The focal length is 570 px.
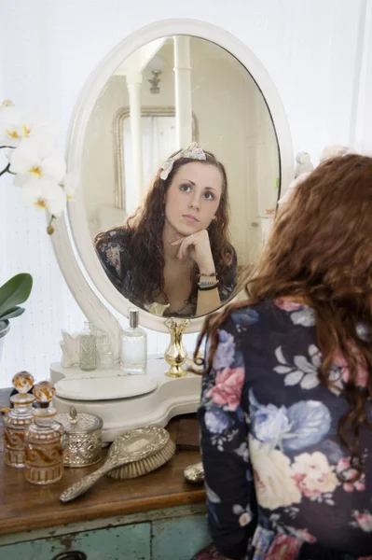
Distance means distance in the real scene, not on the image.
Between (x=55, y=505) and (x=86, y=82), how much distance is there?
771 millimetres

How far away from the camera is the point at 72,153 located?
3.66 feet

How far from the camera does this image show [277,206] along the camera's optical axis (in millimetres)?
1294

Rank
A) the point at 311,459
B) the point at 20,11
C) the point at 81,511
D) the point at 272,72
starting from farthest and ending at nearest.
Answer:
the point at 272,72 → the point at 20,11 → the point at 81,511 → the point at 311,459

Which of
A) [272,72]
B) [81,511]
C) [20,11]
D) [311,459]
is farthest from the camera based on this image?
[272,72]

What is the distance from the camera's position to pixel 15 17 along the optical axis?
1096mm

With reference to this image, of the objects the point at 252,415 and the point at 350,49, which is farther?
the point at 350,49

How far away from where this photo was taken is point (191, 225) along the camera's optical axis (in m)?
1.21

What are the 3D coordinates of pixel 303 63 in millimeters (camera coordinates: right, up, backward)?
(276, 510, -1334)

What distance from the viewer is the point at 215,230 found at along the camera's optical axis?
1239 mm

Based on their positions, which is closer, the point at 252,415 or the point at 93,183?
the point at 252,415

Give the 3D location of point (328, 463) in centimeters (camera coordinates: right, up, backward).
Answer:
(17, -22, -69)

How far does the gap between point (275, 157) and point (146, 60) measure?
1.17ft

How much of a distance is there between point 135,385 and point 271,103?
0.68m

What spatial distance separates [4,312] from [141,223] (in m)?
0.32

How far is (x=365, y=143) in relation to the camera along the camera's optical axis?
4.65 feet

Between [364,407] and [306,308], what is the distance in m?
0.14

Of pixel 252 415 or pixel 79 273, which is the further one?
pixel 79 273

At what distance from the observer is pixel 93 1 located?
115 centimetres

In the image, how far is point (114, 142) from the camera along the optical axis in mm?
1128

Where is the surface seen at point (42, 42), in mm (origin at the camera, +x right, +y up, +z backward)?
(-282, 466, -1114)

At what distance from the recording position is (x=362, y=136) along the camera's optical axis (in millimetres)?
1423

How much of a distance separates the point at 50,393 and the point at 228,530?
1.16ft
